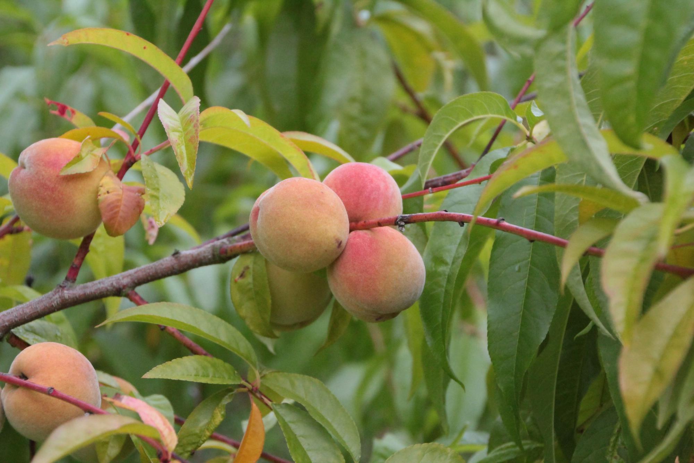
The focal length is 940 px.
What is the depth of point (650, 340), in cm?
41.9
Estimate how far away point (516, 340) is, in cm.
54.4
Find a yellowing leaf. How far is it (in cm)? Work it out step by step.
Location: (134, 50)
Edges: (64, 34), (191, 84)
Apparent size = √((191 − 64)² + (84 − 34)²) = 136 px
Actual size ≈ 8.4 cm
Distance from the camera = focal length × actual size ÷ apparent size = 940 × 8.4 ÷ 136 = 58.1 cm
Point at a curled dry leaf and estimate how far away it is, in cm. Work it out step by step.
Location: (148, 418)
Edges: (116, 393), (177, 440)
Apparent size = √((177 − 116)² + (440 − 393)²) = 77 px
Actual size ≈ 4.4 cm
Distance from the camera = focal length × actual size ÷ apparent size = 940 × 4.4 ÷ 77 = 53.7 cm
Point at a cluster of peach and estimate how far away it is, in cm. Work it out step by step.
Location: (330, 244)
Edges: (254, 205), (422, 288)
Apparent size = √((422 − 254)² + (288 − 205)²) = 187 px
Actual size ≈ 10.7 cm
Distance from the camera = focal length × actual size ÷ apparent size = 940 × 10.7 ÷ 187 = 53.8 cm
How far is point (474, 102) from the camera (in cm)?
58.6
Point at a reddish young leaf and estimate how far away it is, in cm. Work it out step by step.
Location: (118, 204)
Edges: (111, 172), (123, 232)
Apparent size = √((123 − 111)² + (232 − 172)²) = 61 px
Actual size ≈ 3.7 cm
Distance from the camera = focal length × actual size ÷ apparent size = 940 × 3.7 ÷ 61 = 57.0 cm
